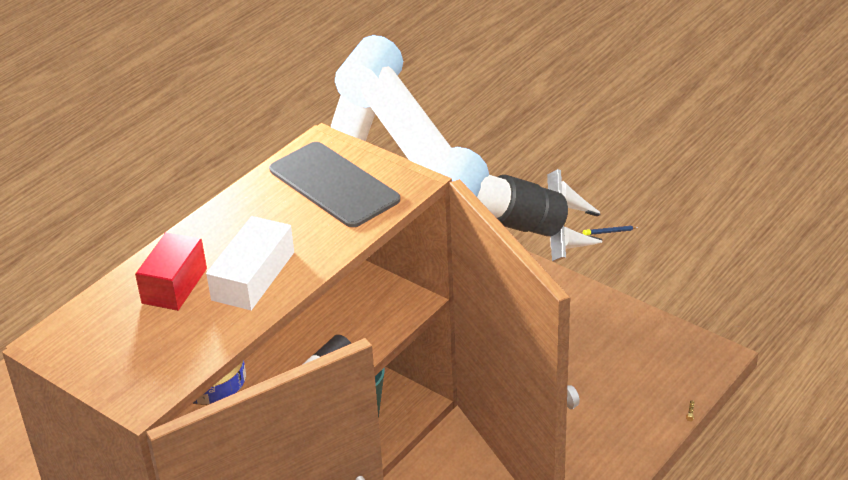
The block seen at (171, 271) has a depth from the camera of 1.5 m.
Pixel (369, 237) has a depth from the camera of 1.6 m.
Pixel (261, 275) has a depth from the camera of 1.5 m.
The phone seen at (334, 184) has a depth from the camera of 1.6 m.
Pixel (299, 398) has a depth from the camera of 1.4 m.
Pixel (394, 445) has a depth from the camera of 1.8 m.
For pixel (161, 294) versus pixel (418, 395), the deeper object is pixel (418, 395).
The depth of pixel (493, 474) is 1.8 m.
